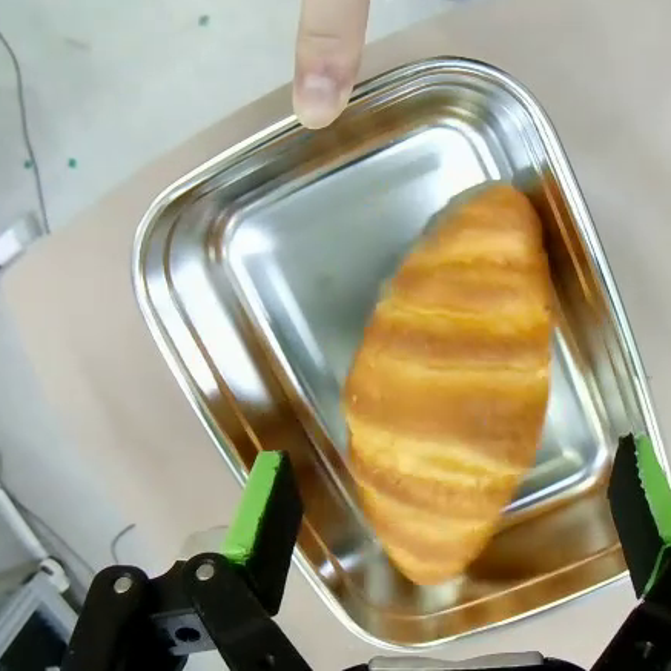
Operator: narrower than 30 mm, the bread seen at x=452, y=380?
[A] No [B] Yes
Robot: A
